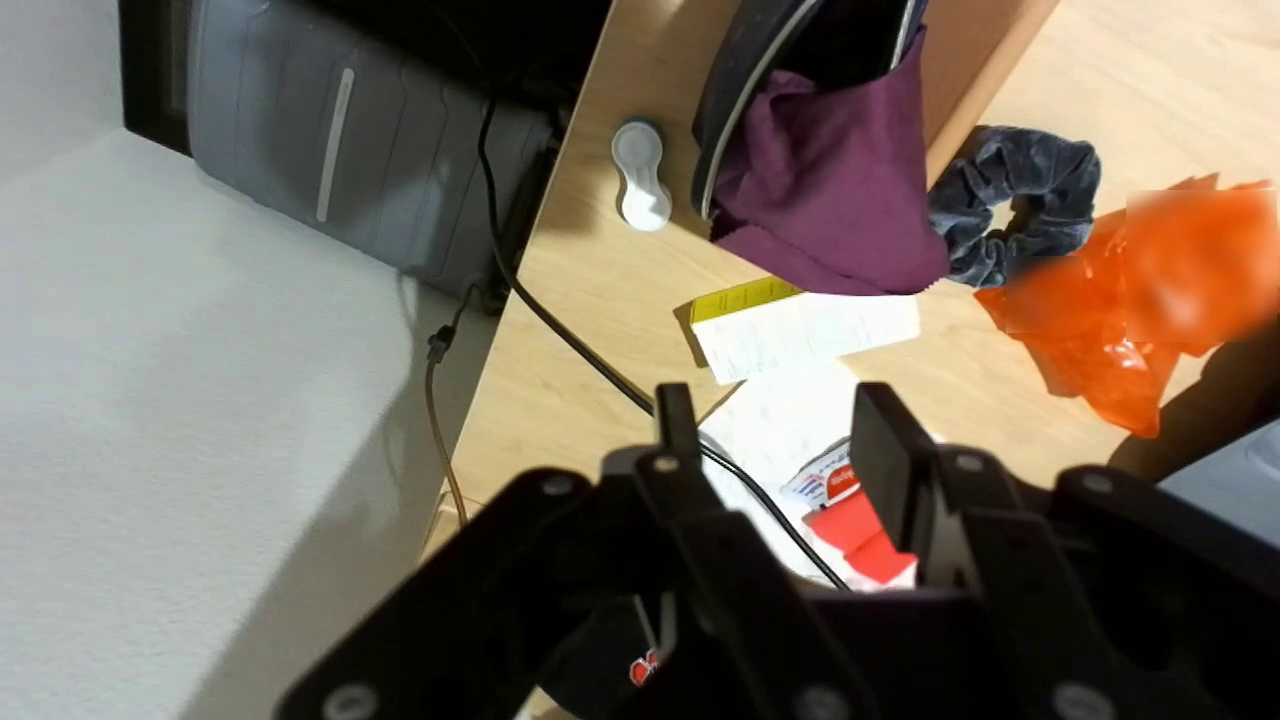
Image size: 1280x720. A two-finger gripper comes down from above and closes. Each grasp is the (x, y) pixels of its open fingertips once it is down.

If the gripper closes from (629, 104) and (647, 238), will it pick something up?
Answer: Yes

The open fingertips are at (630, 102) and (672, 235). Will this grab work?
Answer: Yes

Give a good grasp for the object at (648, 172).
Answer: [[607, 176], [686, 171]]

